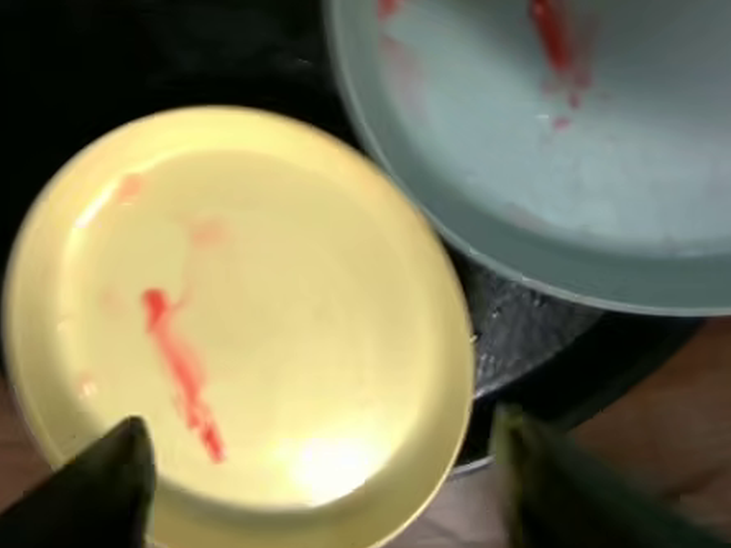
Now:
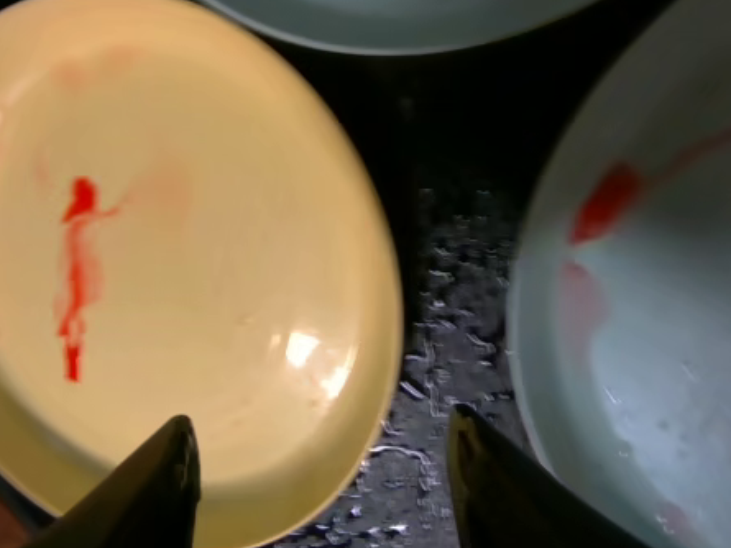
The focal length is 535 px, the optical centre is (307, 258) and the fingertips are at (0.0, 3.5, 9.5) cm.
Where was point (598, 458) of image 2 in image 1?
[451, 186]
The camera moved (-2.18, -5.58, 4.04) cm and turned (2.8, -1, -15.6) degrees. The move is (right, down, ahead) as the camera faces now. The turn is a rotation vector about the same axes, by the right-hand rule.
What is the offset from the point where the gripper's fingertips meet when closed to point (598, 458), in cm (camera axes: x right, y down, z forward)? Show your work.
Same point in image 1: (451, 186)
Lens distortion: small
With the camera's turn undone = (451, 186) rotated by (-2.8, 1, 15.6) degrees = (471, 254)
Shift in y = 254 - 458 = -204 px
Pixels from centre = 254 - 258 = -4 px
Depth = (focal length * move down - pixels from centre * move ahead) / shift = (535 * (-5.58) - (-4) * 4.04) / (-204) = (-2985.3 - (-16.16)) / (-204) = -2969.14 / (-204) = 14.6 cm
Right of the camera = (x - centre x) * depth / focal length = (598 - 307) * 14.6 / 535 = 7.9 cm
Down from the camera = (y - centre y) * depth / focal length = (458 - 258) * 14.6 / 535 = 5.5 cm
Offset = (right, down, depth) - fingertips = (7.9, 5.5, 14.6) - (0.0, 3.5, 9.5) = (7.9, 2.0, 5.1) cm
Between the fingers? no
